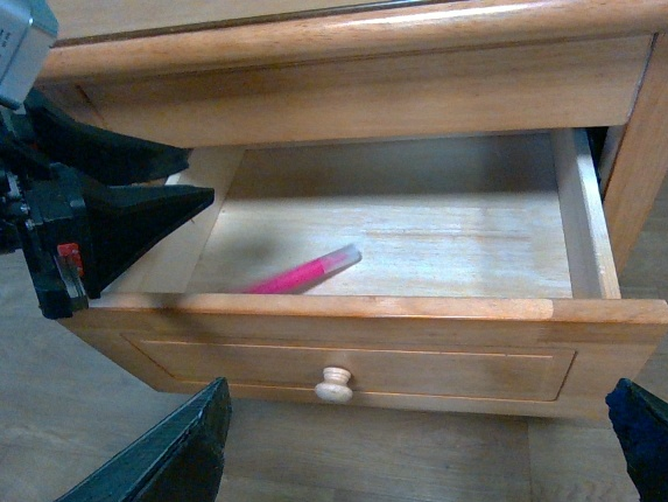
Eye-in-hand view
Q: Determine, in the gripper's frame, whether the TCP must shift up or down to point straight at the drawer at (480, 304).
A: down
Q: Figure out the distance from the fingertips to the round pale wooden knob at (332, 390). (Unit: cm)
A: 19.4 cm
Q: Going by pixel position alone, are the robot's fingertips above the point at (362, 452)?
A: yes
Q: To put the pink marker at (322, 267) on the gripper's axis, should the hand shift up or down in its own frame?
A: down
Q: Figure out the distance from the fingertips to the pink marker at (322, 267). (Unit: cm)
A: 29.3 cm
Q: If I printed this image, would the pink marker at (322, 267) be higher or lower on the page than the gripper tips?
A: higher
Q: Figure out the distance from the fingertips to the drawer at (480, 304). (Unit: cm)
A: 14.1 cm
